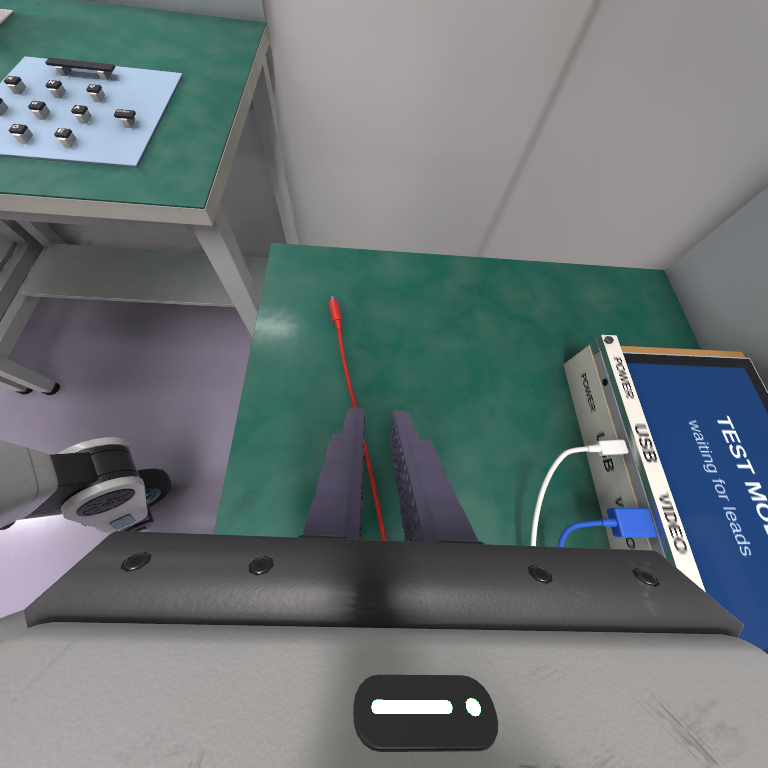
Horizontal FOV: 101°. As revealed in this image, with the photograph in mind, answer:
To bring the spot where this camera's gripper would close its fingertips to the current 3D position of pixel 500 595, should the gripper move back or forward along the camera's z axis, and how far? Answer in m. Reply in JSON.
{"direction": "back", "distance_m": 0.145}

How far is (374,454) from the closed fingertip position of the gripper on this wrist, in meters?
0.10

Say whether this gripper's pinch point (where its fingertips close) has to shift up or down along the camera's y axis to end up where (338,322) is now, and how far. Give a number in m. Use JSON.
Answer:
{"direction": "up", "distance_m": 0.095}

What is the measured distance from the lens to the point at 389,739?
39mm

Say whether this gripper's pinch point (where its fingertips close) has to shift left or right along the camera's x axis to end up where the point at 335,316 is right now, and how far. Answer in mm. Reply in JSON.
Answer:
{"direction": "left", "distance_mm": 49}

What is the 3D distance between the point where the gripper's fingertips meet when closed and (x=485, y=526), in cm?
15.7

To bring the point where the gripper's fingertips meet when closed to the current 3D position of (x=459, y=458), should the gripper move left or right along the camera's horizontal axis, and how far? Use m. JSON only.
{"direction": "right", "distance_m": 0.077}

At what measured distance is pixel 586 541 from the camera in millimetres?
284

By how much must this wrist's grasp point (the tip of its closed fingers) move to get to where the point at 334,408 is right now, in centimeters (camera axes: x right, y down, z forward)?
(-4.5, -0.3, 10.8)

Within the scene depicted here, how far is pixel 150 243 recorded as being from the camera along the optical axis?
113.6 cm

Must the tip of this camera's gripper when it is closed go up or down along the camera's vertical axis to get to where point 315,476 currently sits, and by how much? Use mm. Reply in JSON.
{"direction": "down", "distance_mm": 56}

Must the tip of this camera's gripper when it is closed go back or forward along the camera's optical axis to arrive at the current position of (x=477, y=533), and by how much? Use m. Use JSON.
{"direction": "forward", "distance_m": 0.072}

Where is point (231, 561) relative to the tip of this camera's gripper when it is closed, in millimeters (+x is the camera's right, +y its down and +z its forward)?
(-27, 8, -142)

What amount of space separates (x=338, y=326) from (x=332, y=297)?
0.04 m

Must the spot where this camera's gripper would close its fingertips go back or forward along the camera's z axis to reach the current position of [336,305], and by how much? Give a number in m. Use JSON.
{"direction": "forward", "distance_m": 0.146}

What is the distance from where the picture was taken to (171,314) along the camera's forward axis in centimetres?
125.0

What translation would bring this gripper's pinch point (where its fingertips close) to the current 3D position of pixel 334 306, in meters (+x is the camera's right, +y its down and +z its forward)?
(-0.051, -0.114, 0.144)

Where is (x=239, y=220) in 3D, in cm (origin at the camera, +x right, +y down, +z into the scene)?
(-48.1, -54.4, 104.9)
